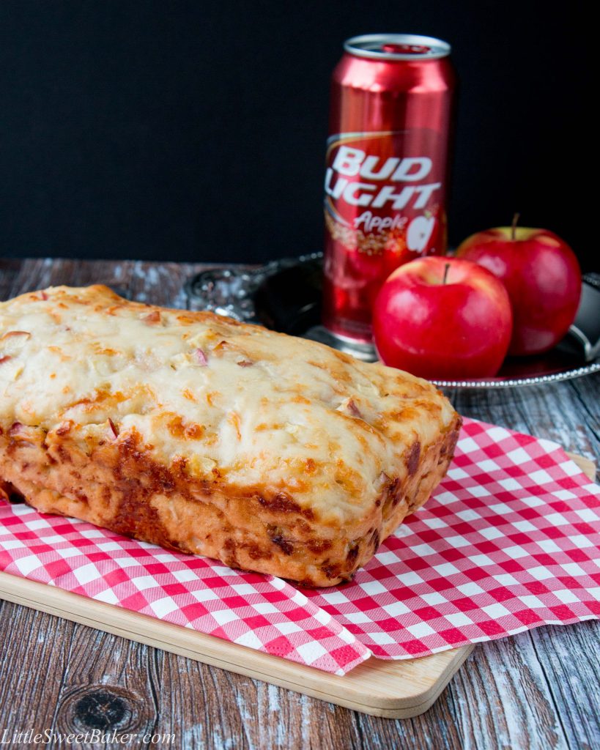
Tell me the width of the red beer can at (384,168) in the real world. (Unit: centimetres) Around 6.2 centimetres across.
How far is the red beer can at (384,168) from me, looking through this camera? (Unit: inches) I'd say 27.6 inches.
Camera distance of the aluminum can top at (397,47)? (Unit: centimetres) About 69.5 centimetres from the camera.
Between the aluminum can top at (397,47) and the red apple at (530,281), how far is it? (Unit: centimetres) Somewhere around 13.6 centimetres.
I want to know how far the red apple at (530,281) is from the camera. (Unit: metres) Depth: 0.705 metres.
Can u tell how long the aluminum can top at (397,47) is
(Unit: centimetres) Maybe 5.4 centimetres.
